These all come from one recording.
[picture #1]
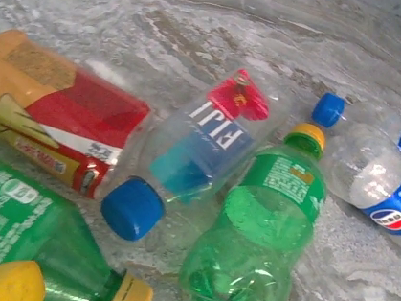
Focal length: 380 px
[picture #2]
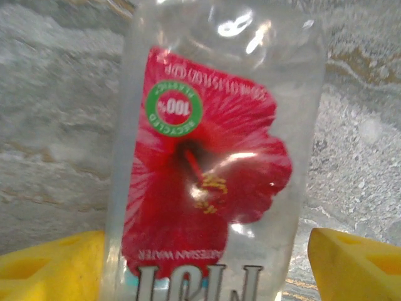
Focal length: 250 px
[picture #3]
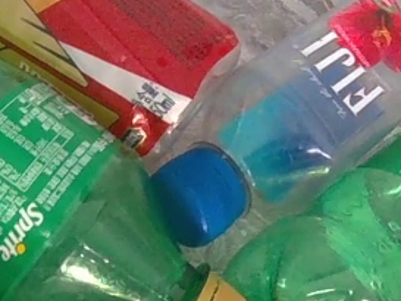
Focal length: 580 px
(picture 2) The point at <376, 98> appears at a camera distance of 118 mm.
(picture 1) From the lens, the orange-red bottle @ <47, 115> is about 197 mm away.
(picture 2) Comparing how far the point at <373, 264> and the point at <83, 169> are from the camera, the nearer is the point at <373, 264>.
